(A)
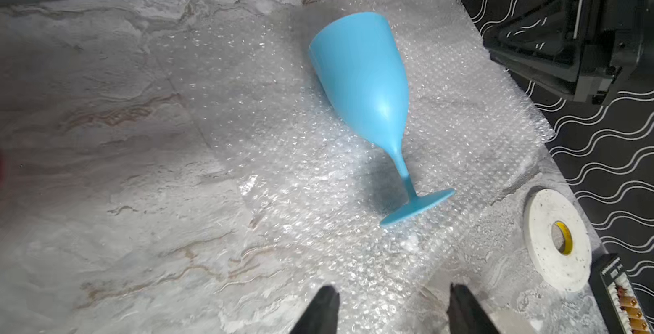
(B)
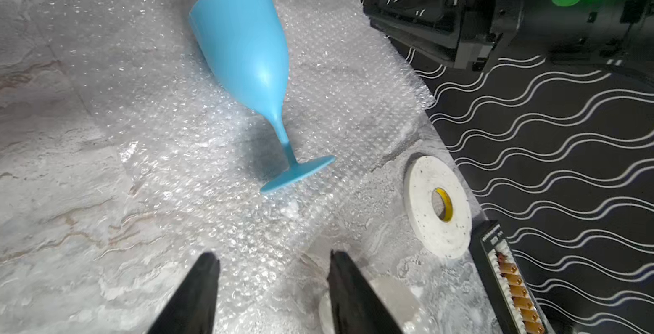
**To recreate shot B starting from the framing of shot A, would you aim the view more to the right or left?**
Right.

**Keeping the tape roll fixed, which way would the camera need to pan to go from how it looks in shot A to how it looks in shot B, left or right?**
Right.

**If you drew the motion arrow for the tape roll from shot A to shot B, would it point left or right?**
Left.

